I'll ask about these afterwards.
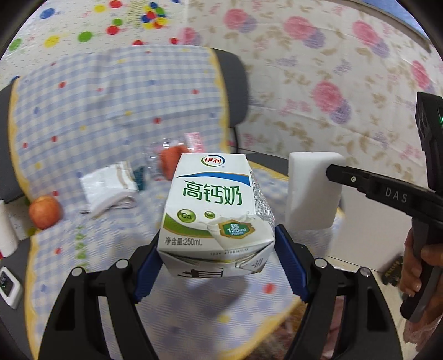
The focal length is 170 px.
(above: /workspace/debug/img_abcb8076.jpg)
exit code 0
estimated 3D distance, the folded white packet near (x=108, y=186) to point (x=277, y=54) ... 65.2 centimeters
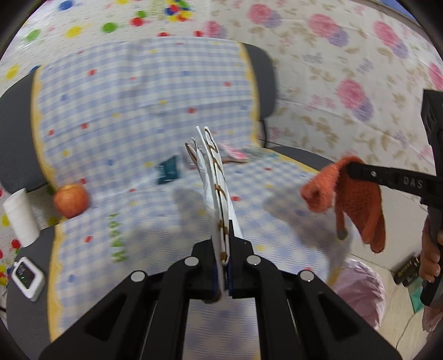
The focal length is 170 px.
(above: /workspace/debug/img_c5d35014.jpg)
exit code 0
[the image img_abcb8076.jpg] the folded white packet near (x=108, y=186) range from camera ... 30.7 centimeters
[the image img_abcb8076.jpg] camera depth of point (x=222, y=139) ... 50.4 centimeters
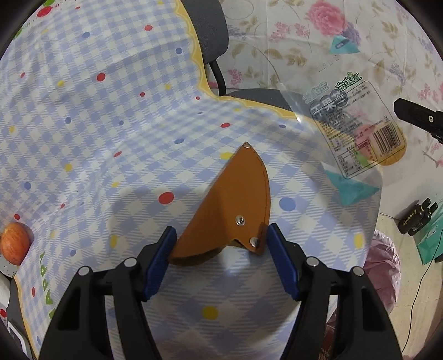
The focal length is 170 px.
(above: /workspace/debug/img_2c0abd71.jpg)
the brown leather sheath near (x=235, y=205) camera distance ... 12.6 centimeters
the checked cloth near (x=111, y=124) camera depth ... 24.4 centimeters
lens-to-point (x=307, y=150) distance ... 18.5 centimeters
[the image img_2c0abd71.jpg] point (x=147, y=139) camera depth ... 25.0 centimeters
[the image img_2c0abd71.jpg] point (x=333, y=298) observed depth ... 8.4 centimeters
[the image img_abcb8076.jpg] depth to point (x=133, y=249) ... 18.9 centimeters
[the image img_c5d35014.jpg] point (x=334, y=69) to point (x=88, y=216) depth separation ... 12.9 centimeters
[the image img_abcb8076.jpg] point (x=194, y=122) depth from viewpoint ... 42.6 centimeters
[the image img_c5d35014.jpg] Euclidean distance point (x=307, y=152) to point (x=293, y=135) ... 17.7 centimeters
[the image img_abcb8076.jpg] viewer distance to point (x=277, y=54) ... 44.4 centimeters
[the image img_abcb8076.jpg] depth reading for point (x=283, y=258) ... 8.7 centimeters
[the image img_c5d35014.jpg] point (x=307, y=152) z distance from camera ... 46.3 centimeters
